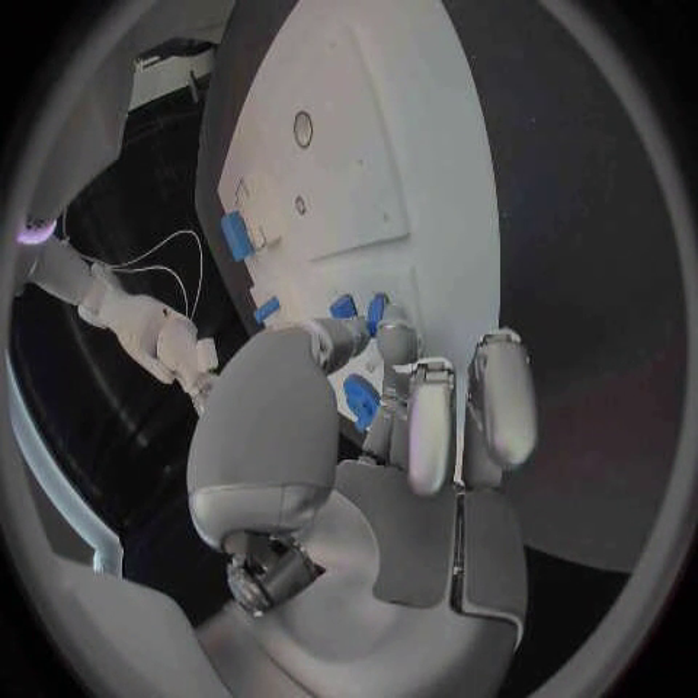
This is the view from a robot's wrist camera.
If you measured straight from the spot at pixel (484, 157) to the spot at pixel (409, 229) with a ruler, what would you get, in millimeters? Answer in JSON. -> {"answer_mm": 53}
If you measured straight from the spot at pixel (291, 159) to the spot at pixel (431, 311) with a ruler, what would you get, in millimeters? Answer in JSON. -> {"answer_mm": 142}
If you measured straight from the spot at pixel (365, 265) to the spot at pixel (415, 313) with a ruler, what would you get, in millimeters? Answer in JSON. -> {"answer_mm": 46}
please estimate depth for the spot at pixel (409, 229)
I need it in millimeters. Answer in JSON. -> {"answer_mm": 104}
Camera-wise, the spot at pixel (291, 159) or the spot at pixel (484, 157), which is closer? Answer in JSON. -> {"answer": "spot at pixel (484, 157)"}
